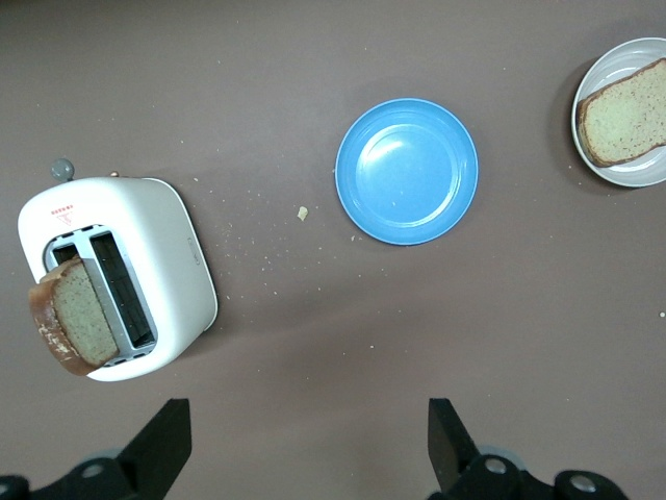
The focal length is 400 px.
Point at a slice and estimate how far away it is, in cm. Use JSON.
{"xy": [66, 307], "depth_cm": 37.4}
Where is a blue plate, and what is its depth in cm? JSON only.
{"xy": [406, 166], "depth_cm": 56.8}
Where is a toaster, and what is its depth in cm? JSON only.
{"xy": [128, 226], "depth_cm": 41.9}
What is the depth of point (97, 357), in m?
0.40
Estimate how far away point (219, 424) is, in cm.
62.4
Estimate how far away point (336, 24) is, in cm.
54.7
